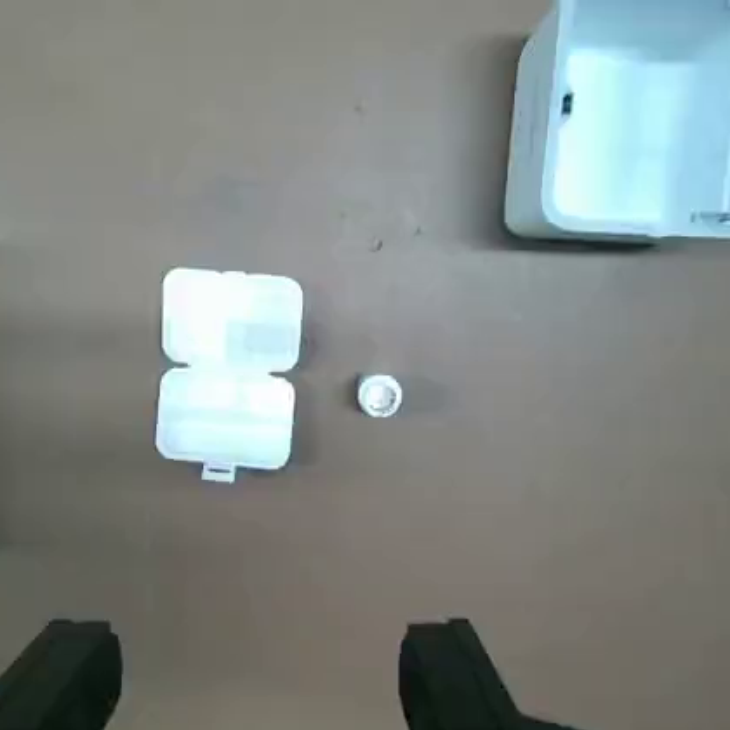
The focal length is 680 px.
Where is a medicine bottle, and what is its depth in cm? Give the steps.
Pixel: (379, 397)
Opposite edges: (357, 396), (402, 396)
Size in the image = 402 - 357 = 45 px
Physical size ~ 3.5 cm
Distance from the camera = focal length * physical size / size in the image = 680 * 3.5 / 45 = 52.9 cm
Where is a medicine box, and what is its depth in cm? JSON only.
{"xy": [228, 372], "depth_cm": 54.3}
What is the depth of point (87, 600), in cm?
60.6
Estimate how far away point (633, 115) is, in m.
0.498
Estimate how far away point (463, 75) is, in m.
0.502
